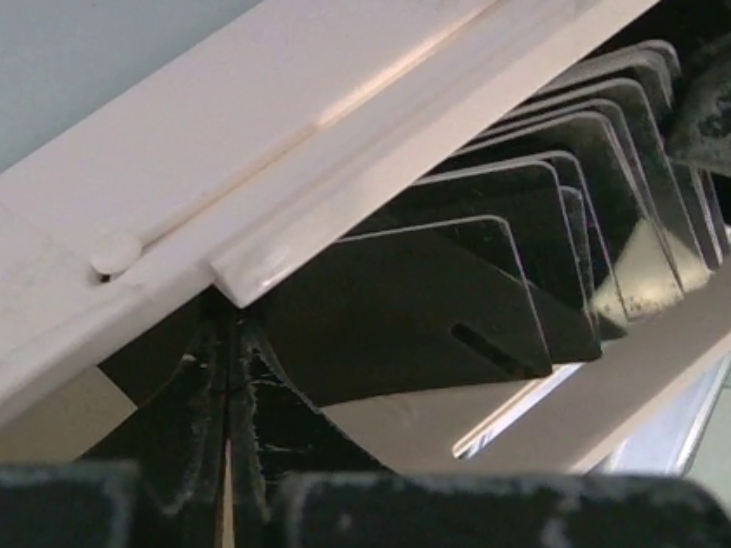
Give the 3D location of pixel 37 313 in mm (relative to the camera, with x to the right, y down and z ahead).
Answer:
(-41, 5, 87)

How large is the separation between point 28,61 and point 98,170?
2.5 cm

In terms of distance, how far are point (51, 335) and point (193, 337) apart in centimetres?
4.3

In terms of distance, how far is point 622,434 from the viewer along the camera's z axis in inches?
6.36

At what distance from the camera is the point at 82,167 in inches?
4.36

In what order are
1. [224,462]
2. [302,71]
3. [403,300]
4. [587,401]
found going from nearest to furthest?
[224,462], [302,71], [403,300], [587,401]

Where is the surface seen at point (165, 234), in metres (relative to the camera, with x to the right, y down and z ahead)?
(-0.025, -0.005, 0.091)

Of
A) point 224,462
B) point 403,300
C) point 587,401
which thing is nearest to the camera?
point 224,462

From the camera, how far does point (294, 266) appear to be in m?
0.089

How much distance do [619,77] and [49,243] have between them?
0.290 ft

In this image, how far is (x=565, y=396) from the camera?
0.165 metres

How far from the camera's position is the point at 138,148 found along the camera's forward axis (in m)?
0.109

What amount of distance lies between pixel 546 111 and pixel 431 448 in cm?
7.3

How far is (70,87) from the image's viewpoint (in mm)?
121

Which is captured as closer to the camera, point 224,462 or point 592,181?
point 224,462

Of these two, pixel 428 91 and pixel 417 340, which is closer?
pixel 428 91

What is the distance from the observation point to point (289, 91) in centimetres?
10.5

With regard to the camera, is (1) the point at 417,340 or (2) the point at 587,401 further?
(2) the point at 587,401

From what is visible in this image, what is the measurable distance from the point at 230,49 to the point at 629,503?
4.18 inches

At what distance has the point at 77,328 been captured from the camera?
8.3 centimetres

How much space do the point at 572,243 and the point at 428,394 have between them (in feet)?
0.161

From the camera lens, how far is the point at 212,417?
3.69 inches

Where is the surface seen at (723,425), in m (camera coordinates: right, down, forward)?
(0.156, 0.067, 0.366)
